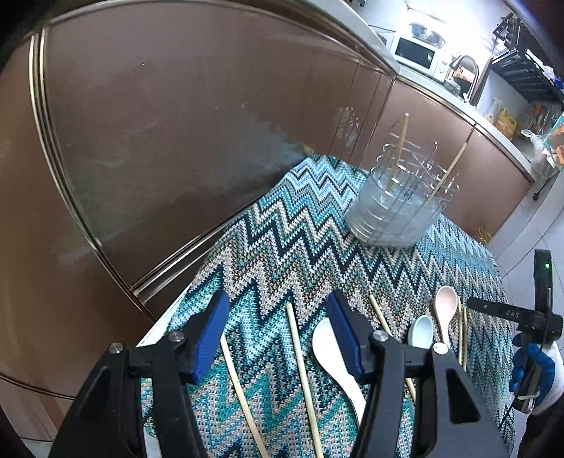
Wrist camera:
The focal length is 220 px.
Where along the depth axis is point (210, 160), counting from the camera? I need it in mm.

The camera is 231 millimeters from point (210, 160).

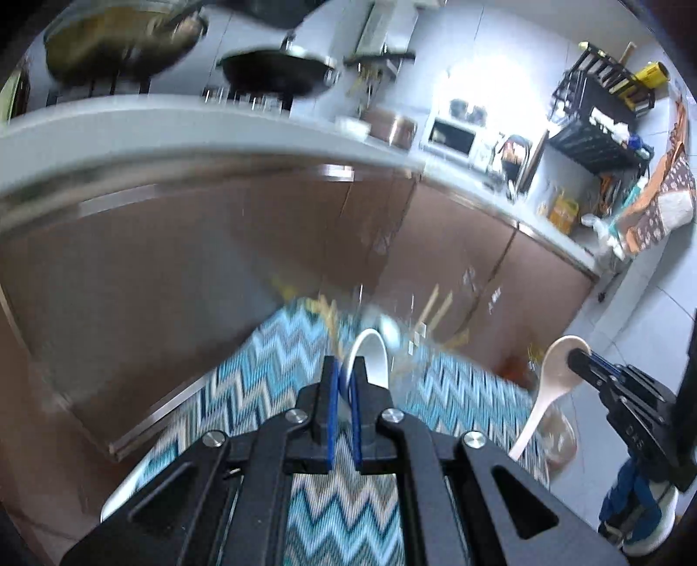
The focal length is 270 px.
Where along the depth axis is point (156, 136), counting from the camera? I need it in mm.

The camera is 142 millimeters from point (156, 136).

